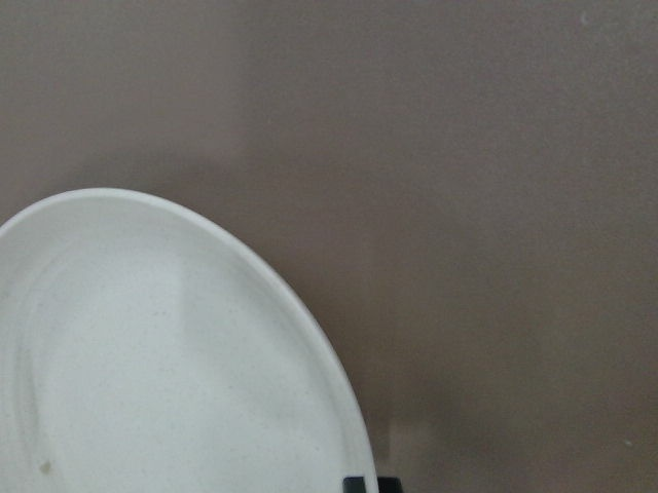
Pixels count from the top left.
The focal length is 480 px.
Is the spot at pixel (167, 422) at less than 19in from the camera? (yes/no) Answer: Yes.
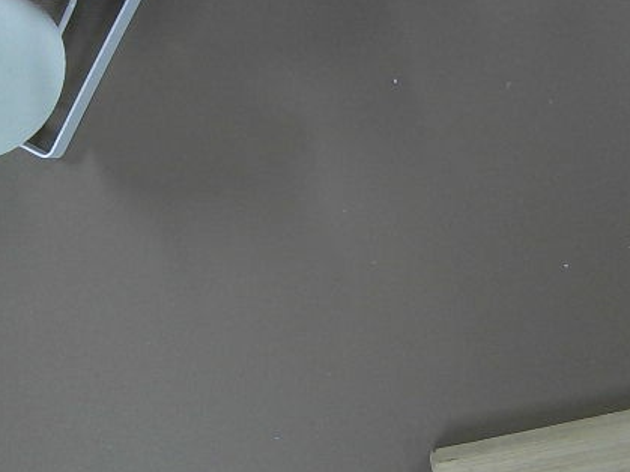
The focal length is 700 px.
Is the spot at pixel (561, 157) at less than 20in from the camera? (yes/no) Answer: Yes.
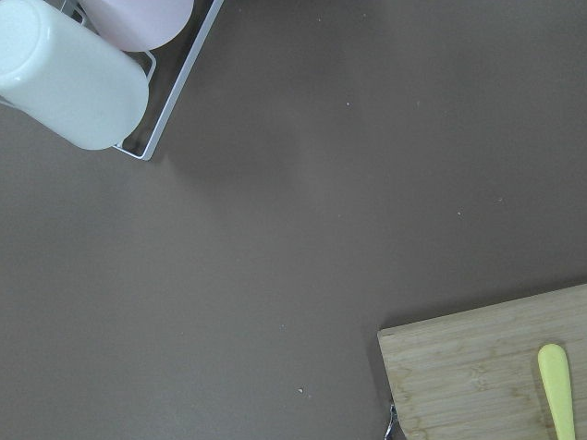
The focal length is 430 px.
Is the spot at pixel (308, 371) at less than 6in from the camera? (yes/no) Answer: No.
